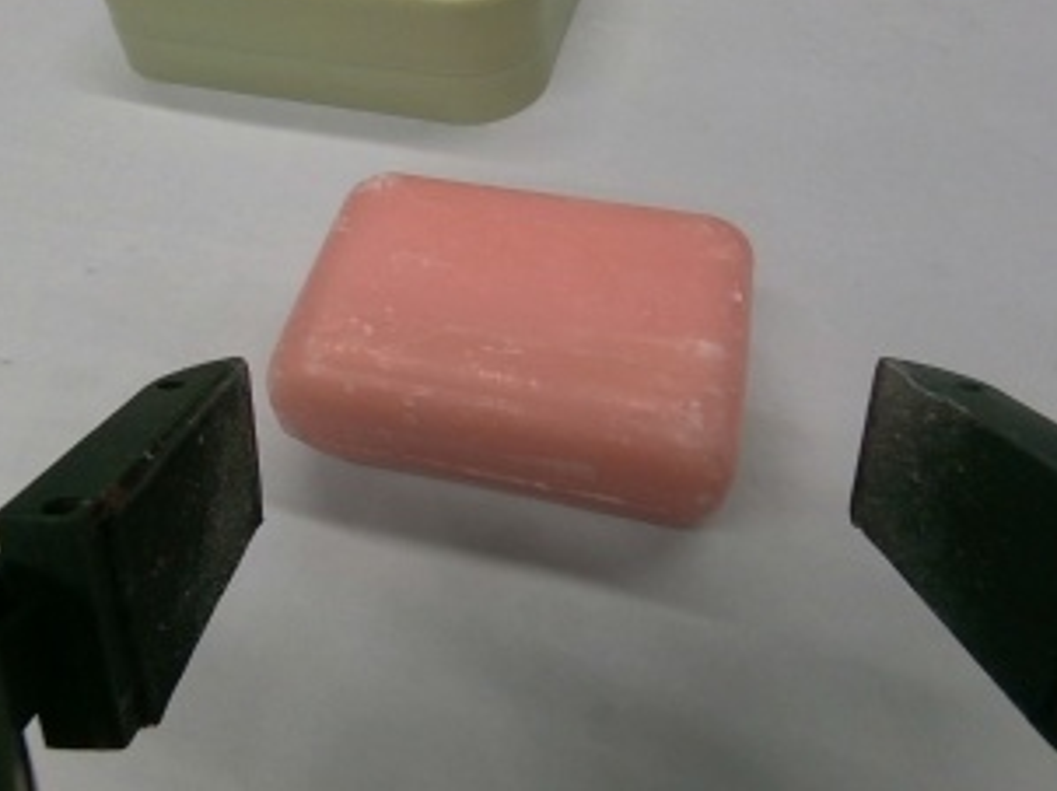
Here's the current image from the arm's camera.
In terms of distance from the camera, is the pink soap bar closer or farther than the pale green slotted soap dish at column 414, row 33?
closer

In the image, going from the pink soap bar to the pale green slotted soap dish at column 414, row 33, is the direction up or down?
up

With the gripper camera view in mind, would the pink soap bar be wider than 1.5 inches? Answer yes or no.
Yes

